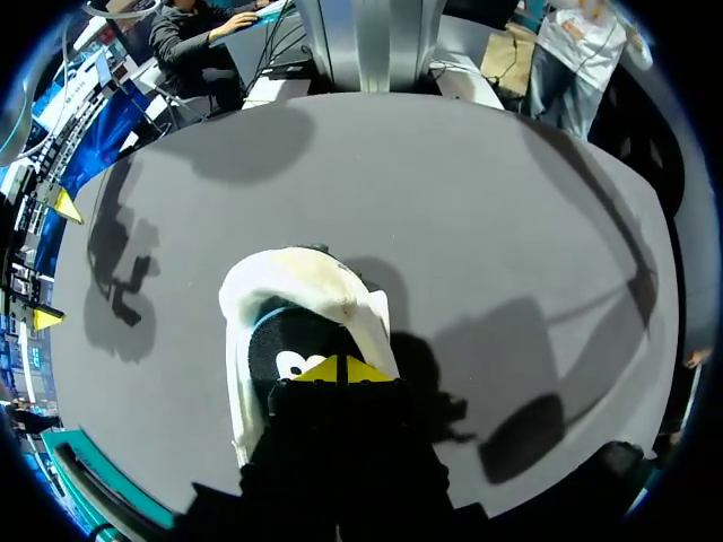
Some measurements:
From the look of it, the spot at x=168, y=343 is 7.3 inches from the camera.
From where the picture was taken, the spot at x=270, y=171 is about 8.8 inches away.
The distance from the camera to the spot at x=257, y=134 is 9.6 inches.
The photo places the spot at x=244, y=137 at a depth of 9.6 inches.
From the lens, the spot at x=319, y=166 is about 8.7 inches away.
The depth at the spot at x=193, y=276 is 7.9 inches.
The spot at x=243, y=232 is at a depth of 8.2 inches.
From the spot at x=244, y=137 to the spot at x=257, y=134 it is 0.7 inches.
